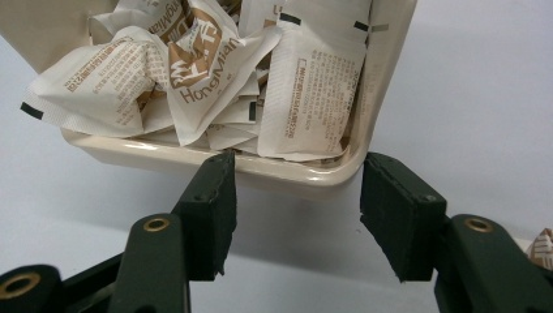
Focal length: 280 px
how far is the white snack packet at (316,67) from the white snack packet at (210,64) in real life Close to 4.5 cm.
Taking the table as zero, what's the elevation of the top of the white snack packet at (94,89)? Its top is 8.1 cm up.
